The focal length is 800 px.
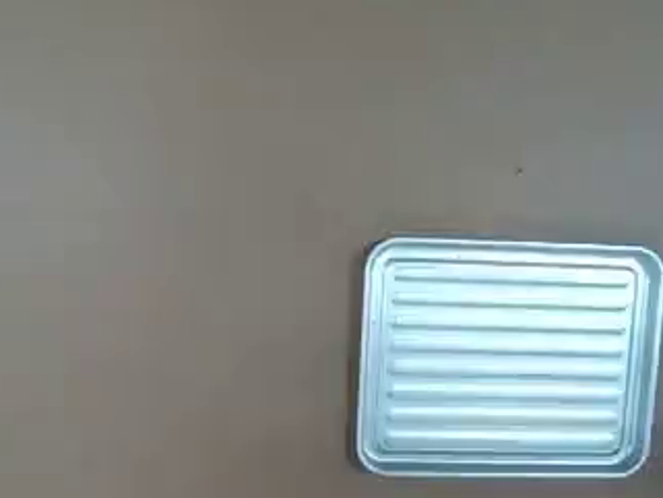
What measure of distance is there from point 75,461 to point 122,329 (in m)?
0.118

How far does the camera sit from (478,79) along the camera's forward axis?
692mm

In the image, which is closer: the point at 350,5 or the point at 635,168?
the point at 350,5

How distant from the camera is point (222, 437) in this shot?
65.2 centimetres

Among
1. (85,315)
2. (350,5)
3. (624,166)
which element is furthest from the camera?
(624,166)

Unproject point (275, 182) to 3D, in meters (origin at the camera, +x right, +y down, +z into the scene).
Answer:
(-0.047, -0.052, 0.661)

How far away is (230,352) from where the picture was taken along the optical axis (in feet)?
2.143

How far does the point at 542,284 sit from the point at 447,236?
0.091 metres

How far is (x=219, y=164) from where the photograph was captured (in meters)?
0.652

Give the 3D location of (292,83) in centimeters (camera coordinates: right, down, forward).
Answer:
(-3.3, -13.0, 66.4)

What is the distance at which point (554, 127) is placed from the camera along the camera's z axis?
0.705 m

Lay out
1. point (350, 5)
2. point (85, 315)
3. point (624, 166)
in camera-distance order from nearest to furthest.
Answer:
point (85, 315), point (350, 5), point (624, 166)

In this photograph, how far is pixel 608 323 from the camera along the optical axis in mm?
712

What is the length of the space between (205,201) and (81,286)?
0.398 feet

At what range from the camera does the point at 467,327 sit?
2.256ft

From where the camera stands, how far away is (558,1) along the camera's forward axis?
704 millimetres

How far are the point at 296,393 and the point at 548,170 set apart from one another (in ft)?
0.917

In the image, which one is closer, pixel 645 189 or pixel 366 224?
pixel 366 224

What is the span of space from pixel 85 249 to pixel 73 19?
178 millimetres

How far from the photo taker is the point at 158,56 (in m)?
0.643

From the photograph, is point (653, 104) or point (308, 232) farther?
point (653, 104)

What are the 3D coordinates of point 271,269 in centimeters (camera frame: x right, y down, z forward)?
(-5.0, 1.8, 66.0)

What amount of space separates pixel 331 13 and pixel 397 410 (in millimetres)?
327
